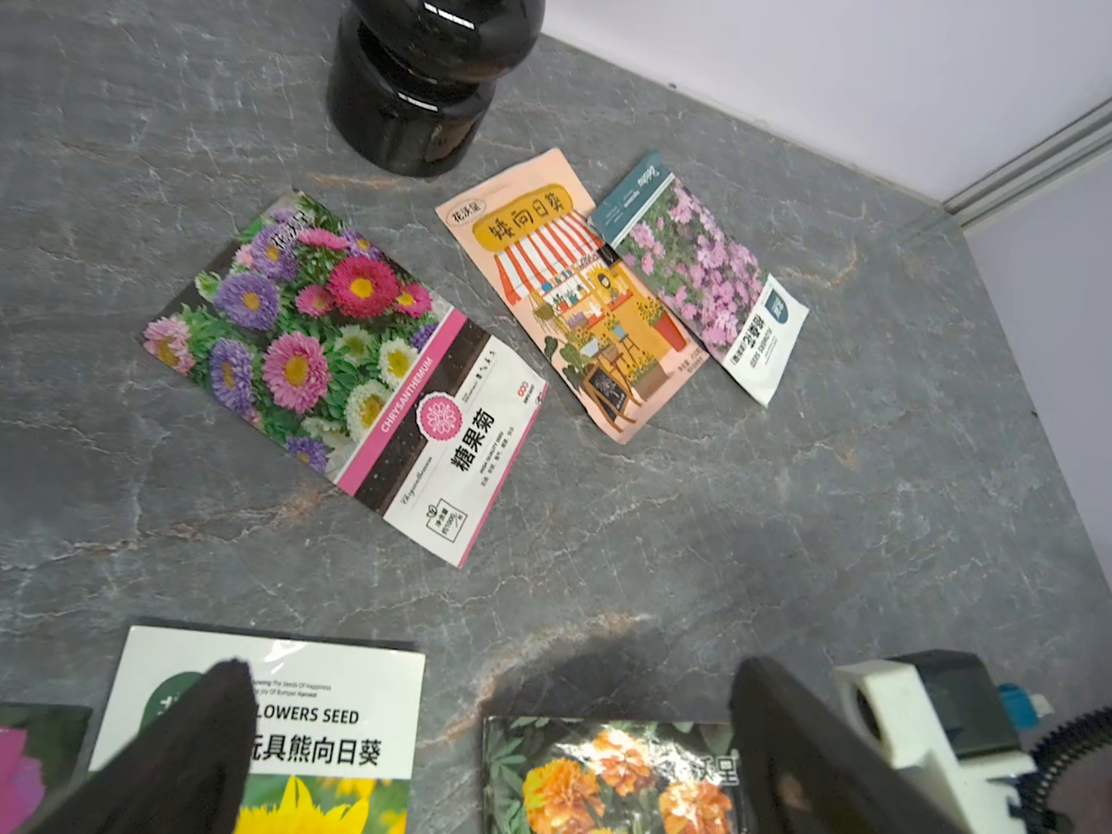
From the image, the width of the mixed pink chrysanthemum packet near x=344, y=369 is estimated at 11.1 cm.
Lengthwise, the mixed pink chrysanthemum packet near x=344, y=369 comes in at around 17.3 cm.
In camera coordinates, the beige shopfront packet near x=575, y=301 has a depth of 34.6 cm.
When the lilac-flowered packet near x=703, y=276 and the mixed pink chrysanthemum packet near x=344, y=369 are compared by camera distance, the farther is the lilac-flowered packet.
